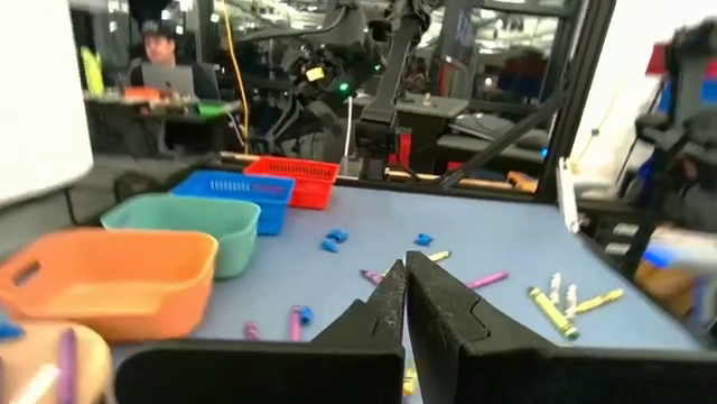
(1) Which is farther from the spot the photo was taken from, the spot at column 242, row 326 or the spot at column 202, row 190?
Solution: Between the spot at column 242, row 326 and the spot at column 202, row 190, the more distant from the lens is the spot at column 202, row 190.
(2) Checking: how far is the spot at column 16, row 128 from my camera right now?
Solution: Looking through the camera, the spot at column 16, row 128 is about 15.0 cm away.
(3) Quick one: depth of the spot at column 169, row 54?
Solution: Relative to the camera, the spot at column 169, row 54 sits at a depth of 227.4 cm.
